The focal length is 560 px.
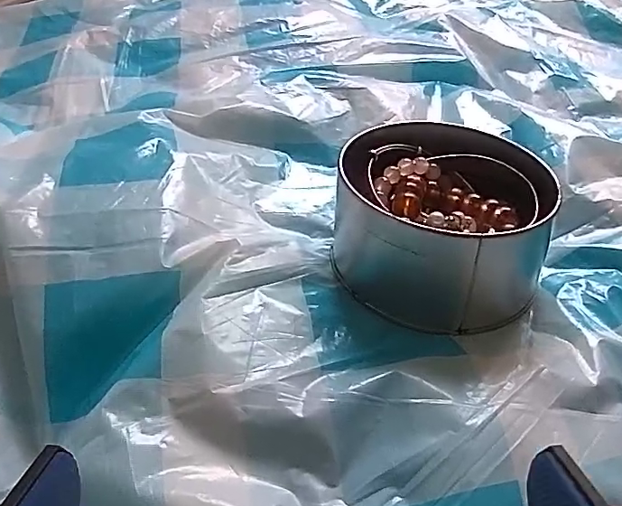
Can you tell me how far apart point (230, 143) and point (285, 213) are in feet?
0.20

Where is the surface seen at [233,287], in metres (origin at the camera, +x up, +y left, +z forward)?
(-0.014, 0.031, 0.218)

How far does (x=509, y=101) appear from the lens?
35.2 centimetres

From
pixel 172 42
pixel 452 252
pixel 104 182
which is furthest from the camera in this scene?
pixel 172 42

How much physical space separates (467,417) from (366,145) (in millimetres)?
134

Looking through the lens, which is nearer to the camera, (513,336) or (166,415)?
(166,415)

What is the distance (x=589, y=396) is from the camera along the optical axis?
0.607 ft

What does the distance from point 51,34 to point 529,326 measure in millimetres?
507

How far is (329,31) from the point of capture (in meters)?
0.46

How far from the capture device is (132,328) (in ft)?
0.67

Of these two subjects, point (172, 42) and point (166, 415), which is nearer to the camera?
point (166, 415)

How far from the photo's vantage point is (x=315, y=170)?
30.4 centimetres

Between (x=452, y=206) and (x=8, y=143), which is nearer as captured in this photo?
(x=452, y=206)

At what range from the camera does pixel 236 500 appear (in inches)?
6.29

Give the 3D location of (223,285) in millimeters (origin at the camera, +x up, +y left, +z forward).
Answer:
(-13, 34, 217)

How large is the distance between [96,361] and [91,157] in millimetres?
113

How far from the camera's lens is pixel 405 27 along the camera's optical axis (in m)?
0.47

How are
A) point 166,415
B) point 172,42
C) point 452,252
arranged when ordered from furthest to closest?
point 172,42 > point 452,252 > point 166,415

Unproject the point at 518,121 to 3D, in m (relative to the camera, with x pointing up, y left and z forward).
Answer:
(0.085, -0.131, 0.330)

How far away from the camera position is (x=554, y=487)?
0.10m

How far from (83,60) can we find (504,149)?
356 millimetres

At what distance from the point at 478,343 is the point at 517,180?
0.294 ft

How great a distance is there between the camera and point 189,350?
193 mm
